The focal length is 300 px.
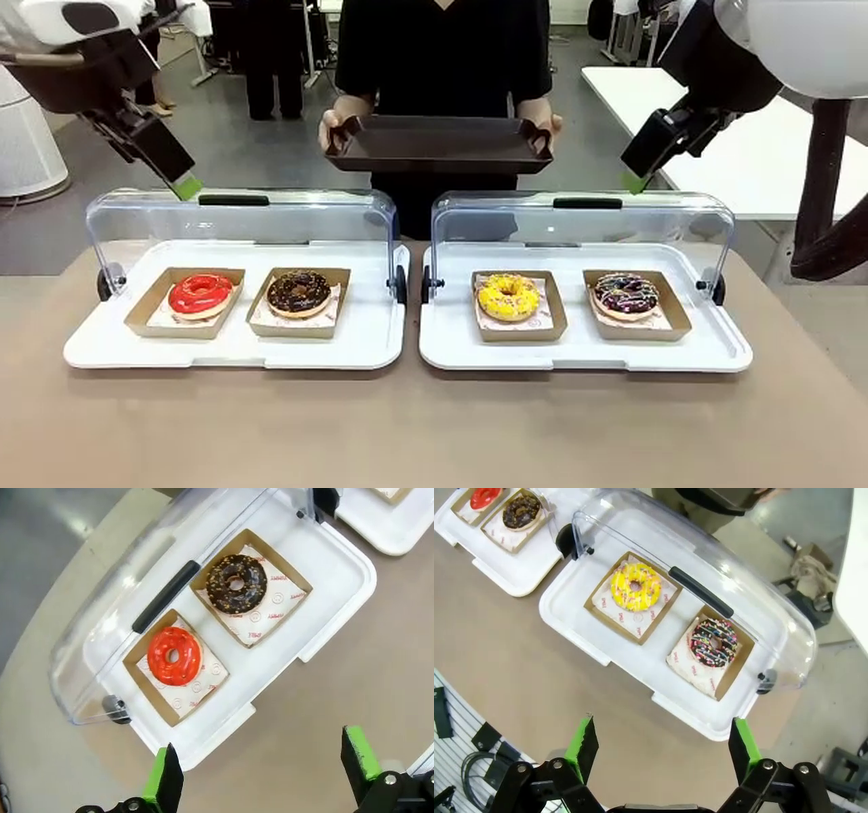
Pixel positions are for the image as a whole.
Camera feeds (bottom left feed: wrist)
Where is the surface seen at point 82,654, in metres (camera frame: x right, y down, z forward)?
(-0.162, 0.005, 0.340)

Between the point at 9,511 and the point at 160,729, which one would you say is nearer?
the point at 160,729

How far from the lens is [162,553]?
31.1 cm

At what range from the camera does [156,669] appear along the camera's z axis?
0.465 m

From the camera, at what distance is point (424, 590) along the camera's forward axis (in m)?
0.386

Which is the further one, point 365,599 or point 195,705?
point 195,705

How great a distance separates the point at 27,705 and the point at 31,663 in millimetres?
300

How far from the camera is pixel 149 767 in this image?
50.3 cm

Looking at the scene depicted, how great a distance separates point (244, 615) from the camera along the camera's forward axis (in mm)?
457

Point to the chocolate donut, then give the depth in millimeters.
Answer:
(237,583), 445 millimeters

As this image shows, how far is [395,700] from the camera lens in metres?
0.398

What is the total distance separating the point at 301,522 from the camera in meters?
0.428

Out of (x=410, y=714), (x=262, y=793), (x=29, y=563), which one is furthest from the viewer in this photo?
(x=29, y=563)

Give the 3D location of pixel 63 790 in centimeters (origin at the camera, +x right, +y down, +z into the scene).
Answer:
(-102.5, 92.2, 167.0)

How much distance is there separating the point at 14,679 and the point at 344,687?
2179mm

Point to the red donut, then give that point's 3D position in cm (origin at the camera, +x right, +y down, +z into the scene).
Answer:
(173, 656), at (-6.9, 0.9, 48.3)

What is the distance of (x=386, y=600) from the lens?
405 millimetres

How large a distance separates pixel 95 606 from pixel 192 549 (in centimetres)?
13.8

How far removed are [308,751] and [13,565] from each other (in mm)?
2368
